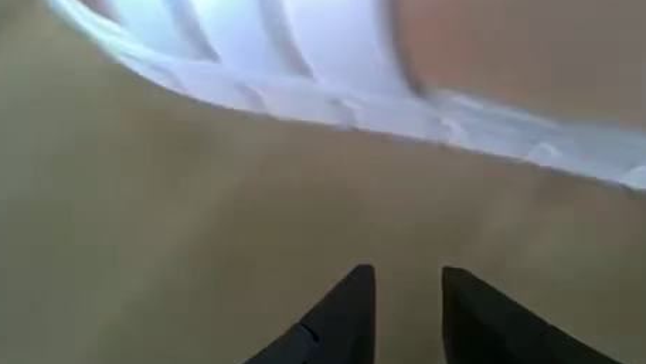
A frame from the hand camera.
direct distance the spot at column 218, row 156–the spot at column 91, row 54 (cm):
5.3
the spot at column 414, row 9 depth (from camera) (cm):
14.2
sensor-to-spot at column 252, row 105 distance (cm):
13.6
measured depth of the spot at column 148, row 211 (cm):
12.9
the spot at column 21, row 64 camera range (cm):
14.8
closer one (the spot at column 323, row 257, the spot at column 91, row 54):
spot at column 323, row 257
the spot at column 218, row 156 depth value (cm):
13.2
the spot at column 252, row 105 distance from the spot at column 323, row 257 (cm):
4.9
